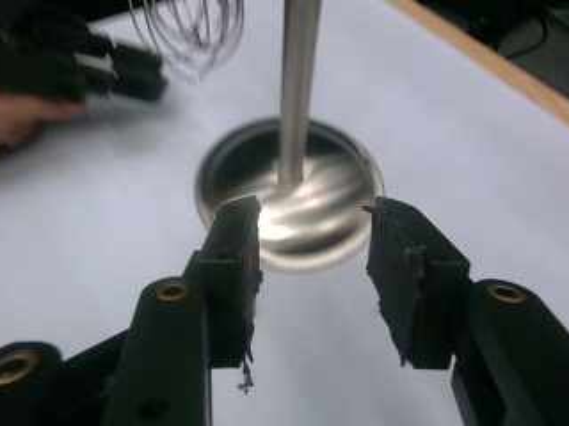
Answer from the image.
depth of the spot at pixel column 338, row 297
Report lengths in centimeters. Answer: Roughly 26.0 centimeters
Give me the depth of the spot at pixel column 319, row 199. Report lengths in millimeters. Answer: Roughly 297 millimeters
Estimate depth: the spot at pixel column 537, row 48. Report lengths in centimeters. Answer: Roughly 150.9 centimeters
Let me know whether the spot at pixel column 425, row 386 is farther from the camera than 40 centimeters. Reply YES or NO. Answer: NO
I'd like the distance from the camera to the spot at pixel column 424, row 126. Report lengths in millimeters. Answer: Roughly 348 millimeters
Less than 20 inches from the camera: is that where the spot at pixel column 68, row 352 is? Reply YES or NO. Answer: YES
